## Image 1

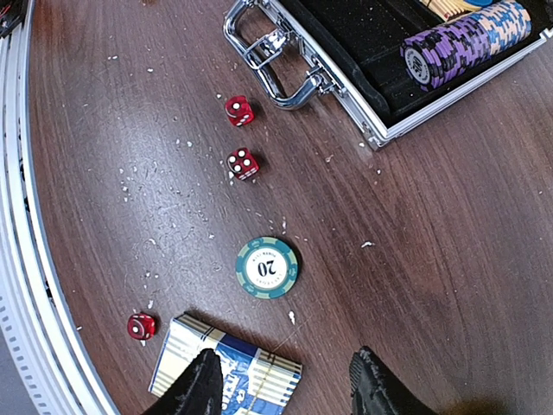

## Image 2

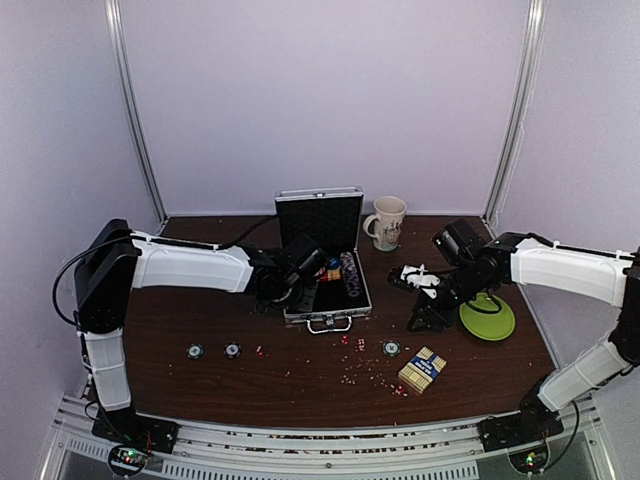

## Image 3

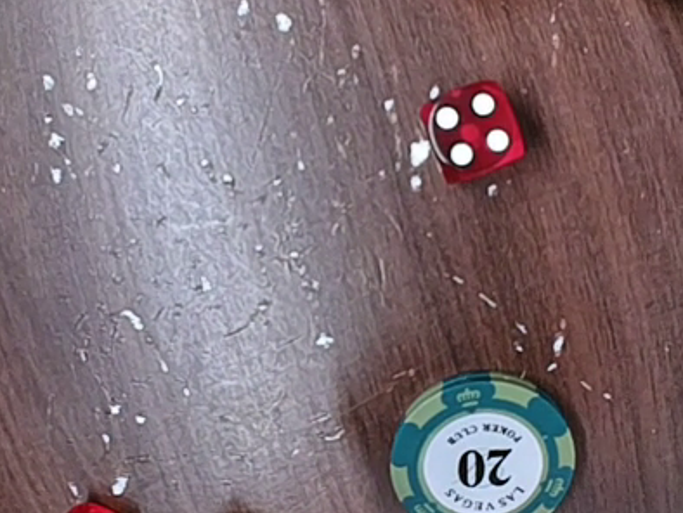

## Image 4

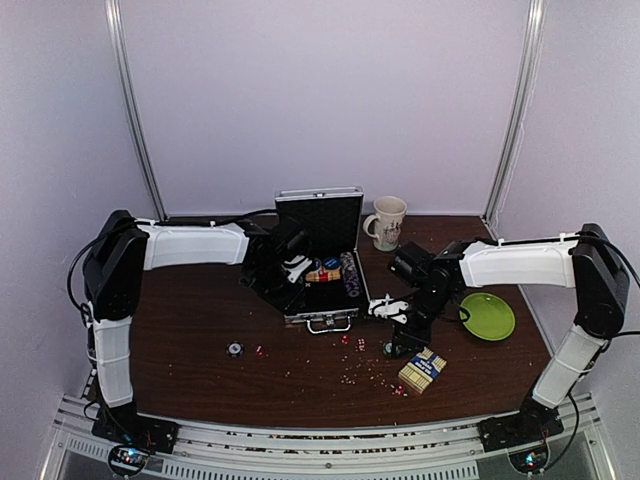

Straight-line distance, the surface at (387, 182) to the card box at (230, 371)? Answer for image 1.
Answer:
Roughly 16.0 cm
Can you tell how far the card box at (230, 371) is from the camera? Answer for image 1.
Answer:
Roughly 16.4 cm
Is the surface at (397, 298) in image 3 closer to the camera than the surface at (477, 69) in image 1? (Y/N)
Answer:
Y
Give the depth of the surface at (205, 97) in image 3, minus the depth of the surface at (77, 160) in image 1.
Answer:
-8.9 cm
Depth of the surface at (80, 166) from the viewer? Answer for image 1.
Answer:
Roughly 21.0 cm
